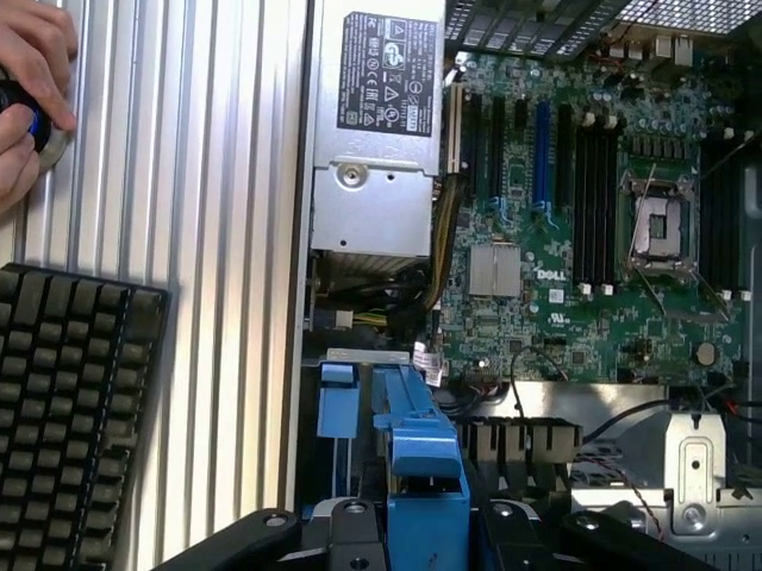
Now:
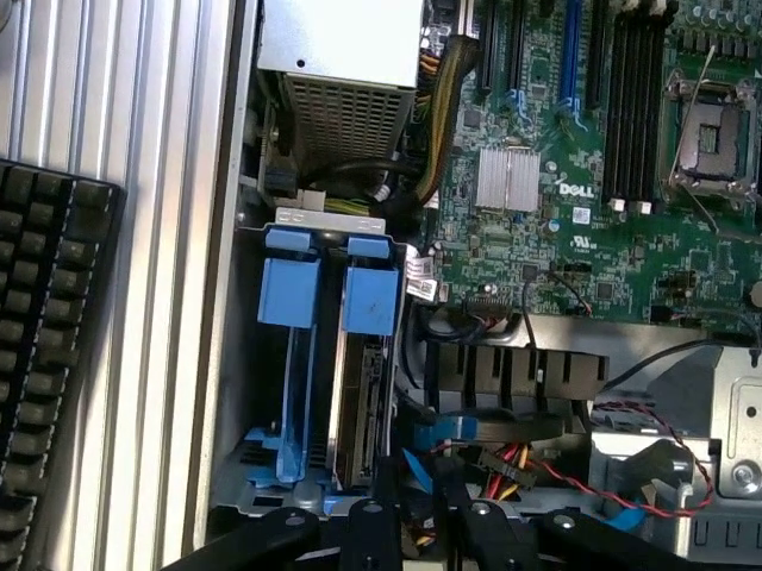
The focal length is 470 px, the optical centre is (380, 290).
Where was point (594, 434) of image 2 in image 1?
[573, 490]
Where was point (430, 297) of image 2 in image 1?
[437, 384]
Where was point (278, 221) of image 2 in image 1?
[328, 359]
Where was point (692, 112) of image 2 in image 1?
[643, 205]
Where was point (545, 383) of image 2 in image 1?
[533, 451]
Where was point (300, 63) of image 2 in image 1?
[343, 243]
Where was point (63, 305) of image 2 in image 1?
[127, 399]
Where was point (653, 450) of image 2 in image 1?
[616, 508]
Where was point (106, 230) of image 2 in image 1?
[157, 328]
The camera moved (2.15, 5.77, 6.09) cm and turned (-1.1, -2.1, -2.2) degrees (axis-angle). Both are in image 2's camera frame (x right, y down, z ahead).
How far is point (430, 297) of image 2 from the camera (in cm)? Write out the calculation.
In image 1: (437, 384)
Lens distortion: small
Corrected for the turn = (437, 384) rotated by (1.1, 2.1, 2.2) degrees = (451, 378)
Parallax in y = 378 - 297 = 81 px
Pixels from centre = 378 - 290 = 88 px
Depth = (focal length * move down - pixels from centre * move ahead) / parallax = (470 * 5.77 - 88 * 6.09) / 81 = (2711.9 - 535.92) / 81 = 2175.98 / 81 = 26.9 cm
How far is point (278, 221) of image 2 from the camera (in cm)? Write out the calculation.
In image 1: (328, 359)
Lens distortion: small
Corrected for the turn = (328, 359) rotated by (1.1, 2.1, 2.2) degrees = (343, 348)
Parallax in y = 348 - 221 = 127 px
Pixels from centre = 348 - 290 = 58 px
Depth = (focal length * move down - pixels from centre * move ahead) / parallax = (470 * 5.77 - 58 * 6.09) / 127 = (2711.9 - 353.22) / 127 = 2358.68 / 127 = 18.6 cm
